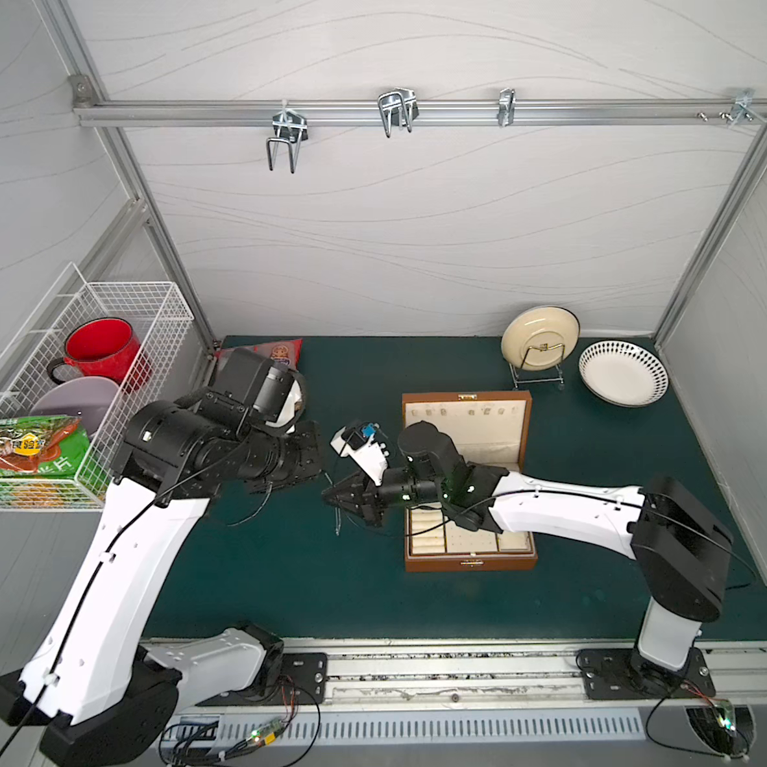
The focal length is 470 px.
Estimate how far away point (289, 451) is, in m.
0.517
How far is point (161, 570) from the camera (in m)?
0.393
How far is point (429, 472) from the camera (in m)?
0.628
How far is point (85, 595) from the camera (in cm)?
36.4
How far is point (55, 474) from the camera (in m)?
0.567
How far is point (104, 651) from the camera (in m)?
0.365
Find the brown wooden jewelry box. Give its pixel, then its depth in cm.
(501, 425), 88.9 cm
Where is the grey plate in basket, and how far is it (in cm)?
(85, 403), 63.2 cm
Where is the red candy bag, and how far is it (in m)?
(287, 352), 1.142 m
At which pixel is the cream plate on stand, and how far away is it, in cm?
(542, 338), 103.2 cm
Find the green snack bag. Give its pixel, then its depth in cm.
(41, 445), 55.3 cm
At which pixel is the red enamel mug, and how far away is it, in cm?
(108, 346), 66.4 cm
